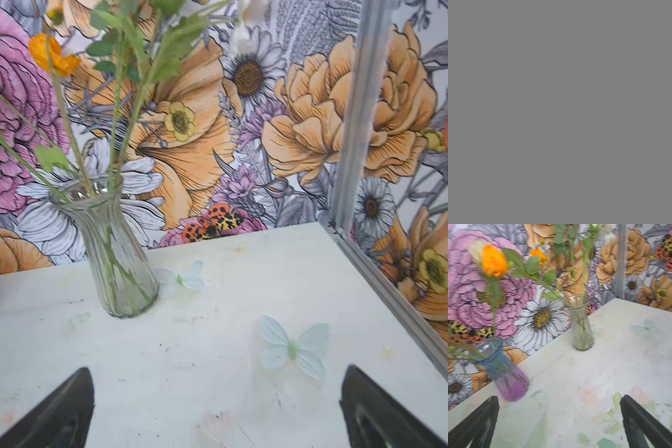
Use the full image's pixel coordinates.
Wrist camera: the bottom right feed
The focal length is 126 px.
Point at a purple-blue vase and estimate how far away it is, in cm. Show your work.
Position in the image: (509, 379)
Endpoints: (482, 342), (520, 398)
Size in the image = √((520 − 482)² + (398 − 342)²) = 68 px
Actual size ≈ 22.6 cm
Distance from the camera = focal length × actual size ÷ size in the image = 126 × 22.6 ÷ 68 = 41.9 cm
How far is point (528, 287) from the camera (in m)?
0.53
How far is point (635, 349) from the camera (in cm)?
50.0
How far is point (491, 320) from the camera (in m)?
0.50
